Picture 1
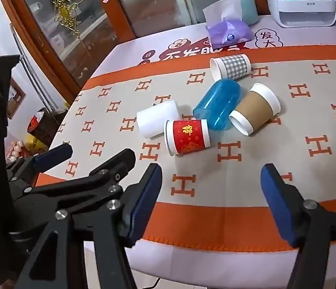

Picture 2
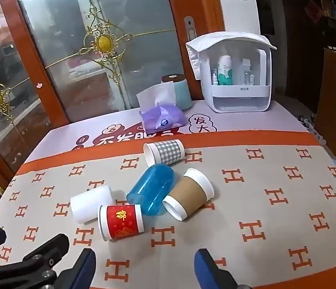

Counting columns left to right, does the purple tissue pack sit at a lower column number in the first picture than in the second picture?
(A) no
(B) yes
A
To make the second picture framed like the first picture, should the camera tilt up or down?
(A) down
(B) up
A
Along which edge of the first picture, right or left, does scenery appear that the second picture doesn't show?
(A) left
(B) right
A
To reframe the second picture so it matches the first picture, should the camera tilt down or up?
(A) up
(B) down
B
